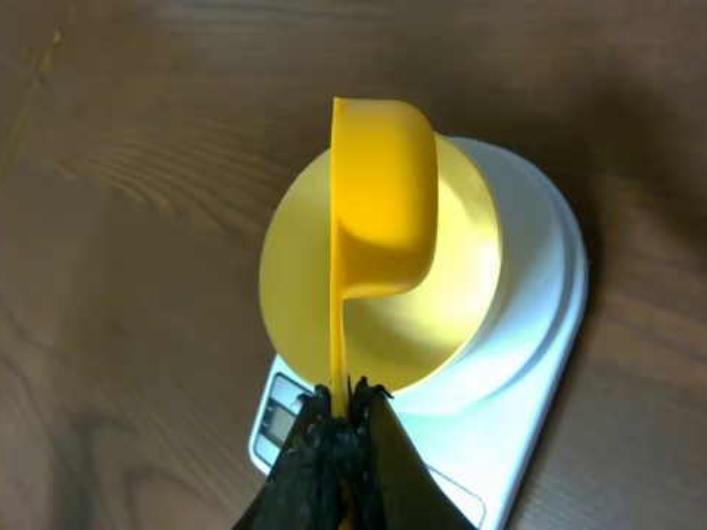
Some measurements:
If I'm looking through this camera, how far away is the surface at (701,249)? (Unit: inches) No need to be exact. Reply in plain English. The range from the camera to the surface at (701,249) is 8 inches.
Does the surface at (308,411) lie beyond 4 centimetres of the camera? Yep.
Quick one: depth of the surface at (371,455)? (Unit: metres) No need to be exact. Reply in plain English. From the lens, the surface at (371,455) is about 0.07 metres away.
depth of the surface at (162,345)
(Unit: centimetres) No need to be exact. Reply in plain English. The surface at (162,345) lies at roughly 40 centimetres from the camera.
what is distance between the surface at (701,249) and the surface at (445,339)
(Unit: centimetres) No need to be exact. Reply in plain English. A string stretched from the surface at (701,249) to the surface at (445,339) would measure 12 centimetres.
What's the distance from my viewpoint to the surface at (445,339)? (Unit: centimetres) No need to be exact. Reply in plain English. From the viewpoint of this photo, the surface at (445,339) is 22 centimetres away.
